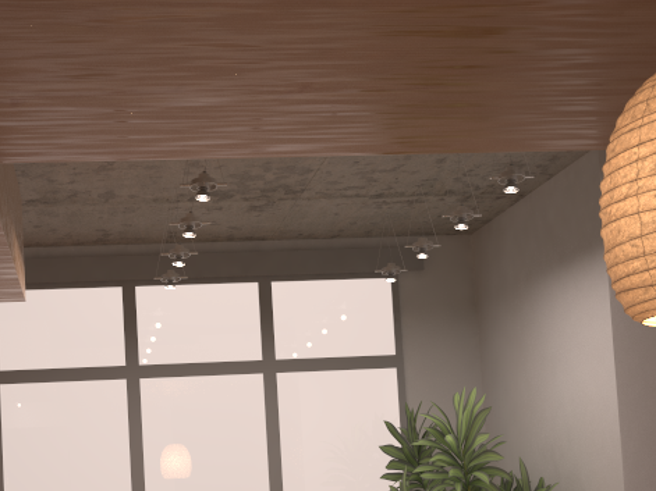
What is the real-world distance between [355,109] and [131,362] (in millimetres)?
5029

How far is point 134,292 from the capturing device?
9.05 meters

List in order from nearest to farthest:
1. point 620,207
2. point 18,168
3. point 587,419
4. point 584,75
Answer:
point 620,207 → point 584,75 → point 18,168 → point 587,419

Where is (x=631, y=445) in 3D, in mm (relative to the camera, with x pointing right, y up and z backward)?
(1281, -851, -5260)

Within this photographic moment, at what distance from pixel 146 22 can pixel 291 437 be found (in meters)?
5.98

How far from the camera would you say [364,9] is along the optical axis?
348 cm

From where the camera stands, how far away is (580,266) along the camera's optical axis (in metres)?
7.62

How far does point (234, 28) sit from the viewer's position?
353cm

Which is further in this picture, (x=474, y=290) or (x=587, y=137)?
(x=474, y=290)

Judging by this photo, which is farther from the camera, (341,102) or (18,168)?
(18,168)

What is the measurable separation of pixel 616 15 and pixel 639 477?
2252 millimetres

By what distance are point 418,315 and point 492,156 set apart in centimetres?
227

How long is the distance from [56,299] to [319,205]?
2.13 meters

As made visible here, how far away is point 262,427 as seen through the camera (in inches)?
356

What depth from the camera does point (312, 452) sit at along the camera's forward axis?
29.7ft

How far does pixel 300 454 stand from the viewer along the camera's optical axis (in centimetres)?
905

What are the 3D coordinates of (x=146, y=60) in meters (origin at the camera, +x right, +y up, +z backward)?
(-0.54, 0.55, -3.72)

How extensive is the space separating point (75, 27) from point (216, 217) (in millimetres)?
5071

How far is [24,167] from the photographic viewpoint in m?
6.92

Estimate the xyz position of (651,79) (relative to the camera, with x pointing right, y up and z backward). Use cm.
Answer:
(56, 28, -226)

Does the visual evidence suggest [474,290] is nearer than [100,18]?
No

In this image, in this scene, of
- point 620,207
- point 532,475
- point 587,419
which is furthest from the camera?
point 532,475

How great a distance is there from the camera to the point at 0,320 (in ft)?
29.0
